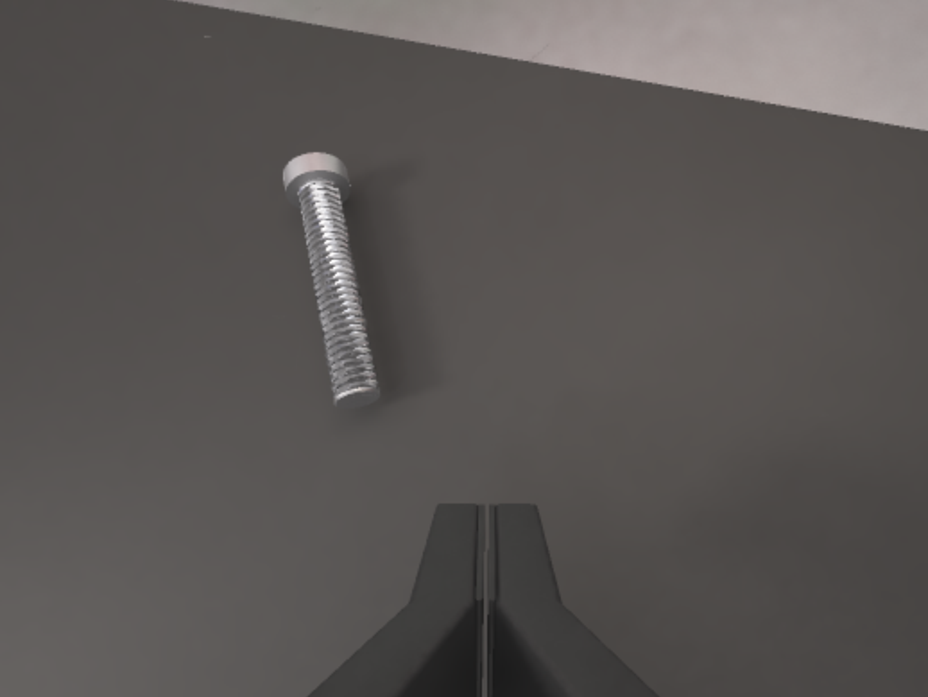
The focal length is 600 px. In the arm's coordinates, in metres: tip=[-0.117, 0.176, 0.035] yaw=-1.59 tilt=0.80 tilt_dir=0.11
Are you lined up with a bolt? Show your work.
Bolt: at (334, 275)
Where the gripper would land if lowered straight down: (509, 565)
Offset right in the picture ≈ -0.045 m
Offset up in the picture ≈ 0.070 m
Picture right, in the arm's axes = (cos(yaw), sin(yaw)) = (cos(-1.59), sin(-1.59)) = (-0.019, -1.000)
Picture up, in the arm's axes = (-sin(yaw), cos(yaw)) = (1.000, -0.019)
Move = offset right × picture right + offset up × picture up = -0.045 × (-0.019, -1.000) + 0.070 × (1.000, -0.019) = (0.071, 0.044) m
Goal = tip + move = (-0.117, 0.176) + (0.071, 0.044) = (-0.046, 0.220) m
Distance to move = √(0.071² + 0.044²) = 0.084 m
Lined up (within 0.02 m)? 0.084 ≥ 0.02, so no
